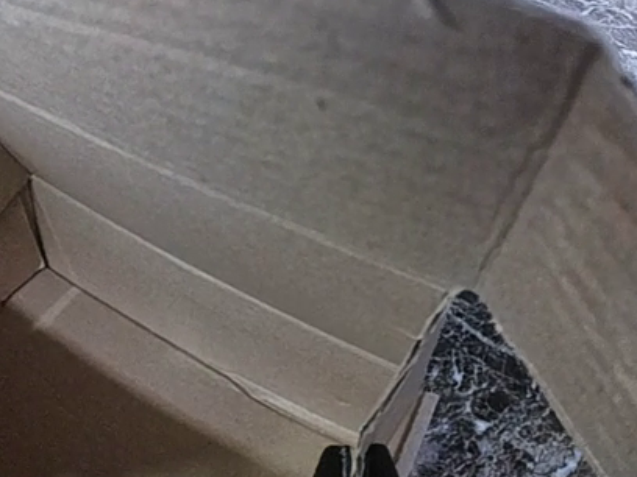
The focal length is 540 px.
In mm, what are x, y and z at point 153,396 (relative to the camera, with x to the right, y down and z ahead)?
(-64, 62, 196)

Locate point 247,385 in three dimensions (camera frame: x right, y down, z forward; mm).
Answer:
(-27, 55, 196)

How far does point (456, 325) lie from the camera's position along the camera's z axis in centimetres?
19.9

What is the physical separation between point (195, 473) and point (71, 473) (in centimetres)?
4.9

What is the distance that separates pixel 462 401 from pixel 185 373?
0.348 feet

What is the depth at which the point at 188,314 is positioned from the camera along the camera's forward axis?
18.5cm

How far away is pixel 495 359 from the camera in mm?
192

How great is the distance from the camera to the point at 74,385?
0.195 m

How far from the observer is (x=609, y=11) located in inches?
9.71

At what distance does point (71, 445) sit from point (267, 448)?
7.6 centimetres

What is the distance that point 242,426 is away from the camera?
0.625 feet

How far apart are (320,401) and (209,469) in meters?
0.049

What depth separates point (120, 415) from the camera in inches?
7.50

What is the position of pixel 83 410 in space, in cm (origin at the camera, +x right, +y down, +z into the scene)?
(-9.2, 6.8, 19.0)

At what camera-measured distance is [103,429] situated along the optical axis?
7.36 inches

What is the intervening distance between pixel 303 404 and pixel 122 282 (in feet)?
0.268

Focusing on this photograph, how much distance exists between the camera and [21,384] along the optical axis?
7.60 inches
